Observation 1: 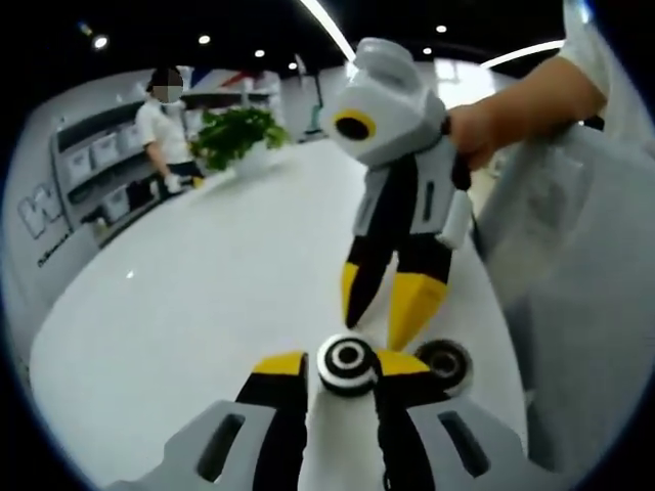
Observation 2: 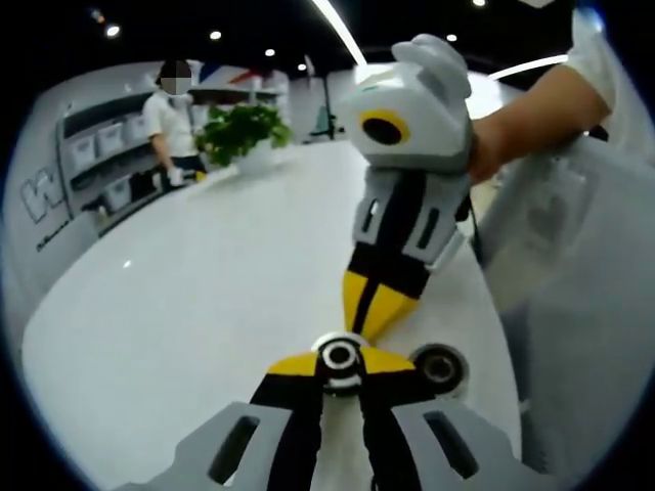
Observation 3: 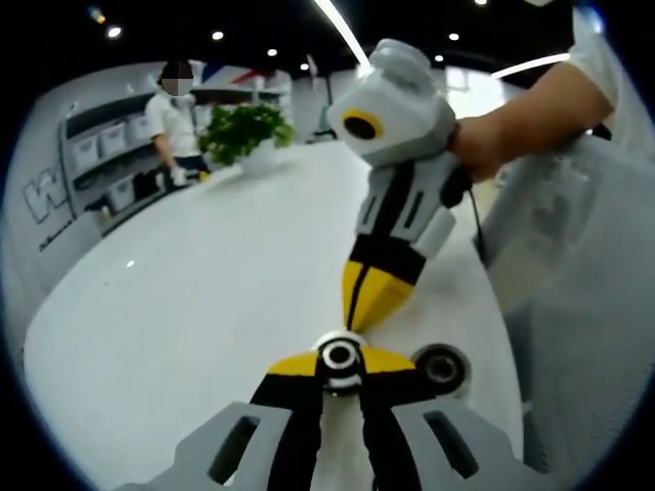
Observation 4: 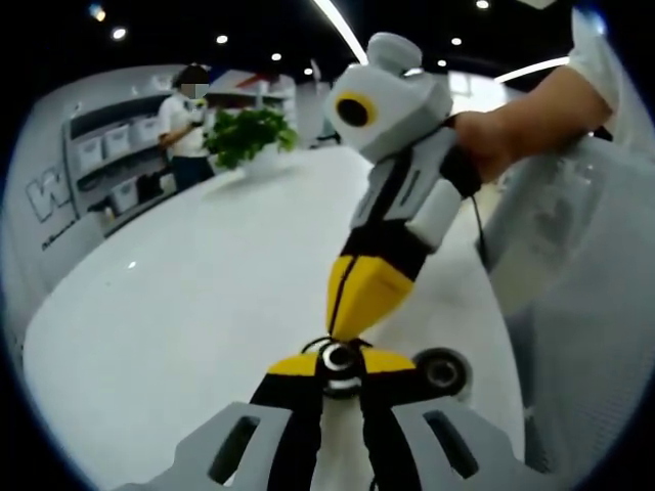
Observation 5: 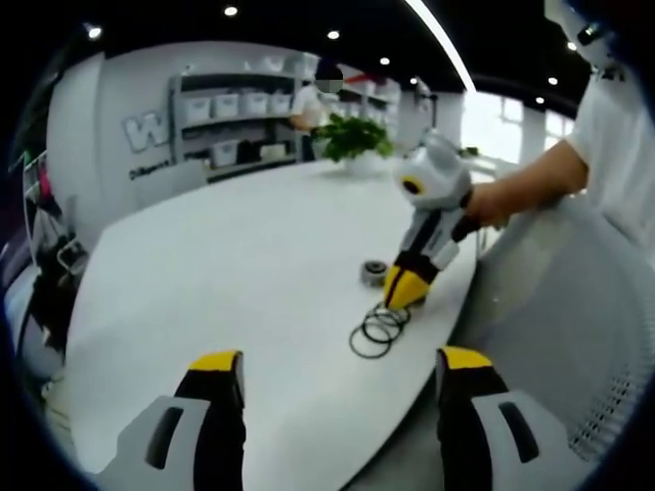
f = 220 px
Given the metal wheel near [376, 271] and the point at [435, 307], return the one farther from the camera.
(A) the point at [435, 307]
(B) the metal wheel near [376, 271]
B

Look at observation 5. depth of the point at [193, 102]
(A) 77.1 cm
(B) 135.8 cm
B

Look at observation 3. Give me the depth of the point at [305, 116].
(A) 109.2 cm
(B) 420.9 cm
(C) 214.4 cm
B

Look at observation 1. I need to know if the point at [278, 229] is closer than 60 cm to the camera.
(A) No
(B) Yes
B

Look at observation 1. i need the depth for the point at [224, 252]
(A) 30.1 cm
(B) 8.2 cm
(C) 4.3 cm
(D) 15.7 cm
A

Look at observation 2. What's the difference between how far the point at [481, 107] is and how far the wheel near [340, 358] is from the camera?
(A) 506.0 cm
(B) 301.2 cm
B

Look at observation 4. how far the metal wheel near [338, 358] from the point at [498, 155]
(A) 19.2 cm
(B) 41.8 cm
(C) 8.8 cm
A

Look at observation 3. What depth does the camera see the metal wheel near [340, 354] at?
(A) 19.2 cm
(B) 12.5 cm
B

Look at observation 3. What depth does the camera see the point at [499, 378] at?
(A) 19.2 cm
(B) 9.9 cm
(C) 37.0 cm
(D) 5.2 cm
B

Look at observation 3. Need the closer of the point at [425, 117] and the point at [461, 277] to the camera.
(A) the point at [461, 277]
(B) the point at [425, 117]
B

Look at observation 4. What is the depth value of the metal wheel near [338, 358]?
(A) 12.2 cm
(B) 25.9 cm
A

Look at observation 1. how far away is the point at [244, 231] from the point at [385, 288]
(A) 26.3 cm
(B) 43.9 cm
A

